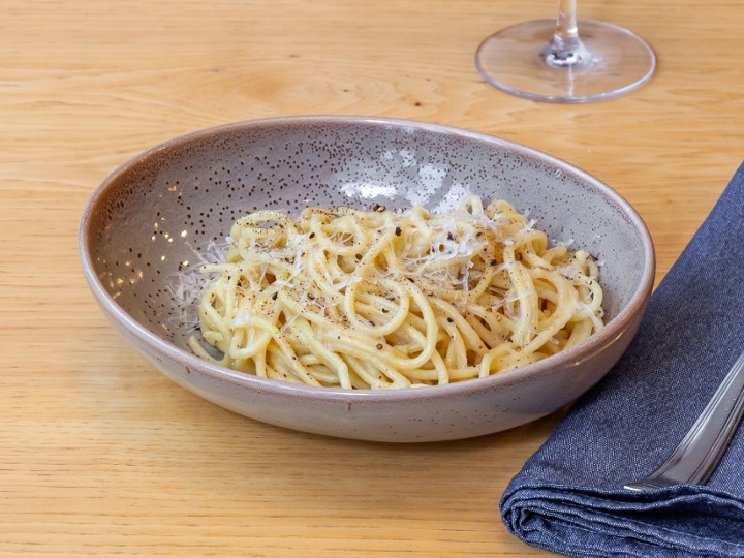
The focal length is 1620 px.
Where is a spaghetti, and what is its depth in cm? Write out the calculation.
Pixel: (394, 298)
Opposite edges: (198, 307), (601, 291)
Apparent span = √((601 − 198)² + (307 − 291)²) = 403 px
Real span ≈ 14.1 cm
Distance from the camera = focal length × real span / apparent span = 1620 × 14.1 / 403 = 56.7 cm
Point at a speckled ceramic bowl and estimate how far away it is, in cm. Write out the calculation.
Pixel: (361, 175)
Opposite edges: (84, 233), (650, 286)
Apparent span = √((650 − 84)² + (286 − 233)²) = 568 px
Real span ≈ 21.3 cm
Distance from the camera = focal length × real span / apparent span = 1620 × 21.3 / 568 = 60.8 cm
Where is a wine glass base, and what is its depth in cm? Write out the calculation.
Pixel: (566, 82)
Opposite edges: (475, 61), (655, 63)
Apparent span = √((655 − 475)² + (63 − 61)²) = 180 px
Real span ≈ 8.9 cm
Distance from the camera = focal length × real span / apparent span = 1620 × 8.9 / 180 = 80.1 cm
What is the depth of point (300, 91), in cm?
78.4
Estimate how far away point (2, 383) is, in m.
0.568
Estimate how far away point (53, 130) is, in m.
0.745
